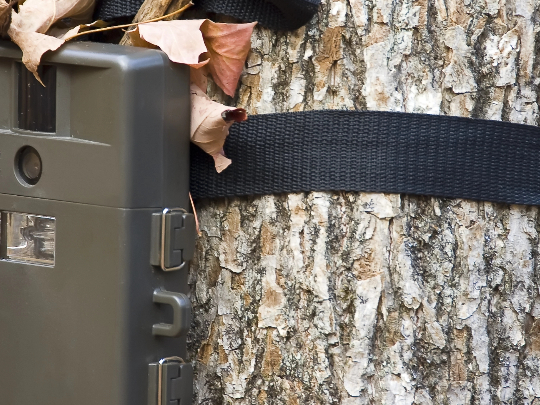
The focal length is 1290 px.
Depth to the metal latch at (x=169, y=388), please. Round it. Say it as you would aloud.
seventy-four centimetres
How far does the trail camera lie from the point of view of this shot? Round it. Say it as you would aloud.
seventy-three centimetres
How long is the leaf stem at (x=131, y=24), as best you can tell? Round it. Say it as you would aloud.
seven centimetres
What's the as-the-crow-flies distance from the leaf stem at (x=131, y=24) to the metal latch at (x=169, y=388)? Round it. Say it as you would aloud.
twenty-one centimetres
